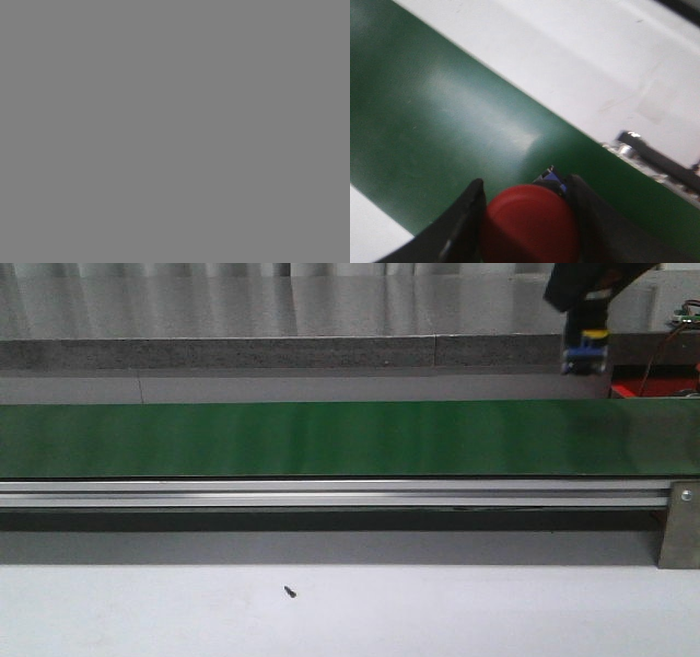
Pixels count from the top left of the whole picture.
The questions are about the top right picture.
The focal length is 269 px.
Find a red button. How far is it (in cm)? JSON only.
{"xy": [530, 224], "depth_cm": 8.9}
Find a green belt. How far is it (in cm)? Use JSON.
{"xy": [449, 126], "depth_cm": 23.1}
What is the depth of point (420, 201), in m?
0.23
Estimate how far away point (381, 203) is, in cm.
22.9
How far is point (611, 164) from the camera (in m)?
0.21
